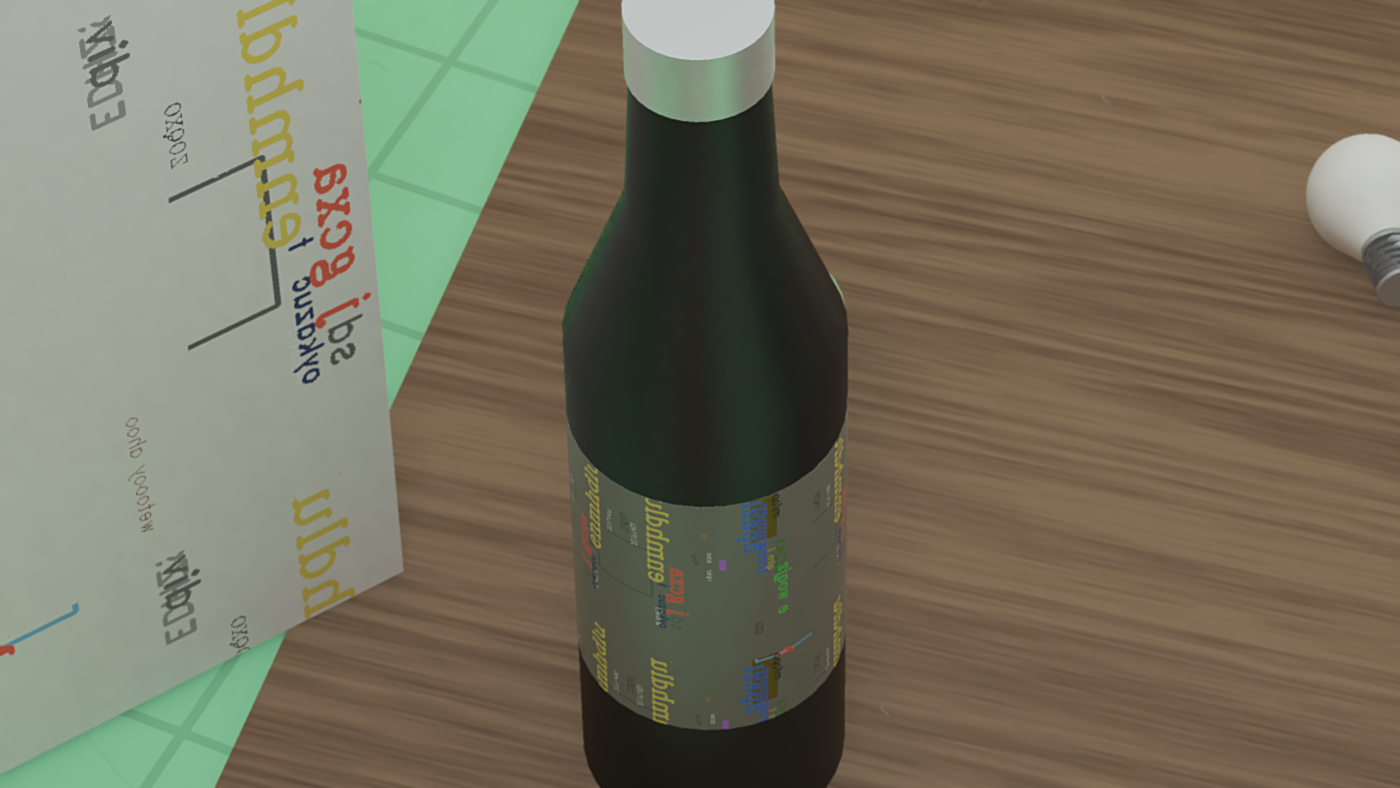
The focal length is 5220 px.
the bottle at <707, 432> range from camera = 1.073 meters
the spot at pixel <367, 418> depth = 1.184 meters
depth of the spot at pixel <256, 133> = 1.100 meters
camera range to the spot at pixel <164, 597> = 1.184 meters
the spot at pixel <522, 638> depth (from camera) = 1.216 meters
